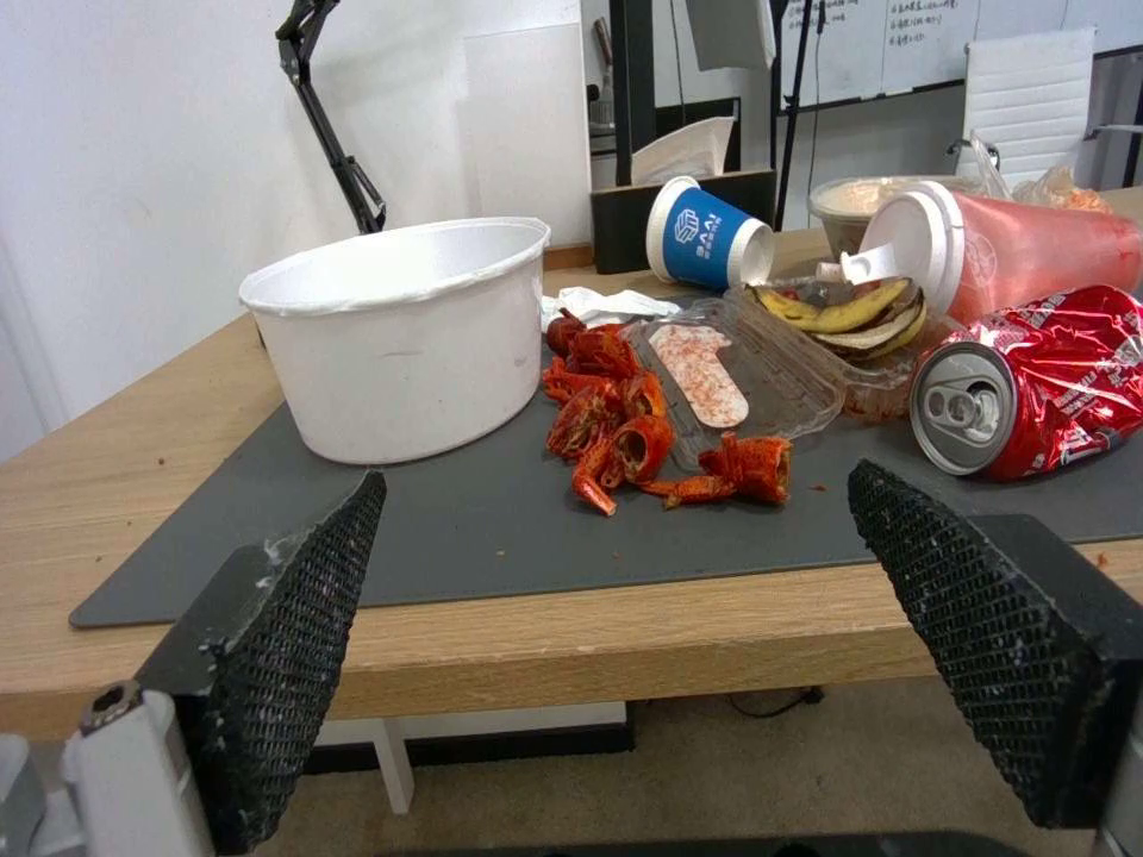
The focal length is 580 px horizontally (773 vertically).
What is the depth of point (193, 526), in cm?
34.4
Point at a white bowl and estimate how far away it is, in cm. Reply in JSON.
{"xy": [406, 335], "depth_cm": 33.2}
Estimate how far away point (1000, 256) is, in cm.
40.3
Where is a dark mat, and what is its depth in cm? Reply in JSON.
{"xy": [500, 537], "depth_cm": 30.0}
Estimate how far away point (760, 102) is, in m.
2.456
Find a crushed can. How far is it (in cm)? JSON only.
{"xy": [1035, 392], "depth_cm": 26.8}
